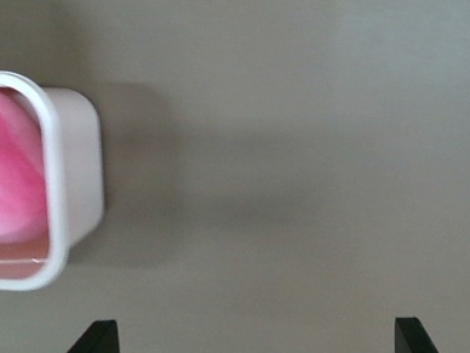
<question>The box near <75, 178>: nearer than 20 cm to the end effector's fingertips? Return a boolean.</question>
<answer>false</answer>
